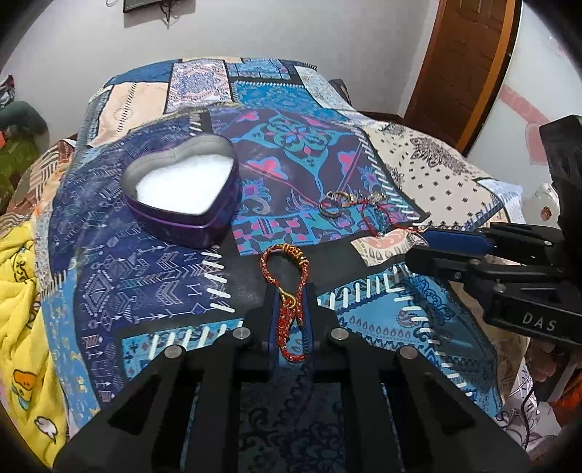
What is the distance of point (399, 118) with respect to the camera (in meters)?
1.869

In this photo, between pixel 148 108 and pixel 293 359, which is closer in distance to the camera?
pixel 293 359

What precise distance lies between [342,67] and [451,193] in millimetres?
1646

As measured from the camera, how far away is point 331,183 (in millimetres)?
221

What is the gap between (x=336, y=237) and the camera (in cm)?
17.9

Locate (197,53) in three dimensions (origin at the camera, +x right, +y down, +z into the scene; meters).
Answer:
(-0.550, -1.057, 0.891)

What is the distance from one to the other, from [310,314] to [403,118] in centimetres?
238.5

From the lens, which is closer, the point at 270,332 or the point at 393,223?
the point at 270,332

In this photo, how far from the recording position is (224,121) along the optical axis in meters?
0.228

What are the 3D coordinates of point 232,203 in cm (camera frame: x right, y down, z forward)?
(-4.5, -2.4, 16.6)

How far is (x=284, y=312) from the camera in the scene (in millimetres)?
119

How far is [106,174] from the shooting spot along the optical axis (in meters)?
0.166

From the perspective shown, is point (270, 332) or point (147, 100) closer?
point (270, 332)

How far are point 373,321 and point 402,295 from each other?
0.108ft

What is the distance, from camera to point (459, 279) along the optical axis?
0.099 m

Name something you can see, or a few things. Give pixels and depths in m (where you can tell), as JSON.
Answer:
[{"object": "purple heart-shaped tin", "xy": [182, 189], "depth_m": 0.151}, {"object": "yellow blanket", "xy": [18, 291]}, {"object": "wooden door", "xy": [466, 66]}, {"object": "patchwork blue bedspread", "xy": [146, 291], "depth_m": 0.116}]

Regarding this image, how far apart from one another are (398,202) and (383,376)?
21.2 centimetres

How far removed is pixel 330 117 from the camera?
18.58 inches
